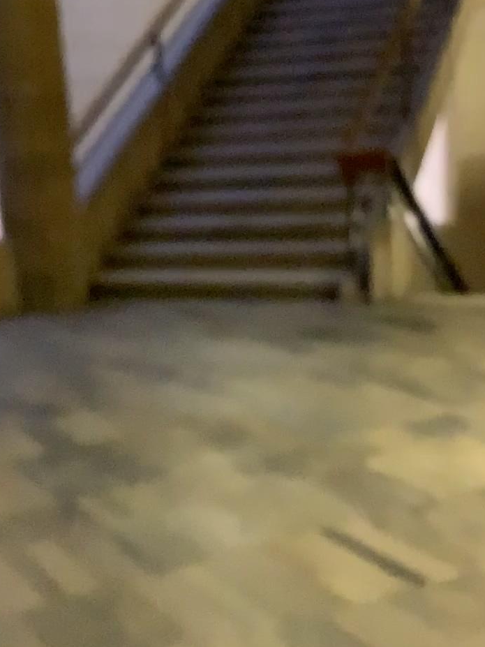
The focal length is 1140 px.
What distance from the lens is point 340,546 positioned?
3389 mm

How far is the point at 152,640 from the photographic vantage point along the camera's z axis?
112 inches

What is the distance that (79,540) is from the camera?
3.53 metres

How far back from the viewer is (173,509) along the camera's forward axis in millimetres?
3754

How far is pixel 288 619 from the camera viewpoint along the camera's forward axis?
2.93 m
